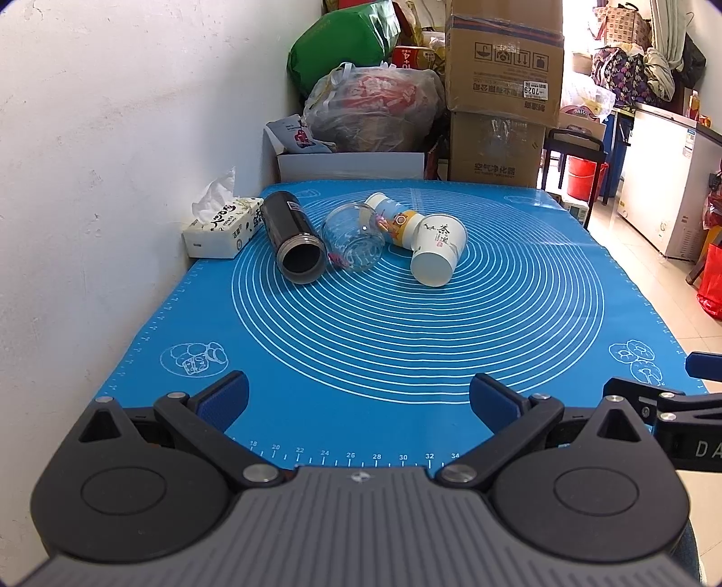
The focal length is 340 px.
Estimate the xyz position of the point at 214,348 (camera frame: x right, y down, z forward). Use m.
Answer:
(-0.154, 0.054, 0.326)

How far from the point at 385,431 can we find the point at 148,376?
0.244 meters

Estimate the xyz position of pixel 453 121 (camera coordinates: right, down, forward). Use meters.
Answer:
(0.224, -0.425, 0.719)

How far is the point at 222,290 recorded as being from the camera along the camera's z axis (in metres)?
0.414

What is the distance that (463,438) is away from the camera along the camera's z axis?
23.6 centimetres

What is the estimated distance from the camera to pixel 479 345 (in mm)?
318

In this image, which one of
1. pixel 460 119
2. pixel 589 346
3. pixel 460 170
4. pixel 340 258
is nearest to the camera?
pixel 589 346

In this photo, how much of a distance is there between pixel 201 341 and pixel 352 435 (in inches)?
7.81

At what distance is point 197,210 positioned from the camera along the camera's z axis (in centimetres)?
44.4

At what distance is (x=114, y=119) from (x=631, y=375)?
25.44 inches

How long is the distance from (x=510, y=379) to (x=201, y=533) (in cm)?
29.1

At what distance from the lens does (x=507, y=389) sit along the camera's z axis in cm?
11.3

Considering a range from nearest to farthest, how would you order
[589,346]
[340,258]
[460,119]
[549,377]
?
1. [549,377]
2. [589,346]
3. [340,258]
4. [460,119]

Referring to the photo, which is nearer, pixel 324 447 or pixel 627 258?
pixel 324 447

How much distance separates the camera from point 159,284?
41.2 cm

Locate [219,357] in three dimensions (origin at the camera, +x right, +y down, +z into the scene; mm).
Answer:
(-144, 62, 316)

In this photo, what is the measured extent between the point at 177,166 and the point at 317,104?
50.0 cm

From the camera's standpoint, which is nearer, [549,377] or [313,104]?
[549,377]

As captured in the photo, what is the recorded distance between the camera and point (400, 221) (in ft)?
1.457

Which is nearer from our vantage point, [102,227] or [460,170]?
[102,227]

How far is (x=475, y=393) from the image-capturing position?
13.1 cm

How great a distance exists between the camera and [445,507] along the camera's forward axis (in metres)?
0.050

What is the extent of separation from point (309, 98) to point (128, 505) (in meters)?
0.980
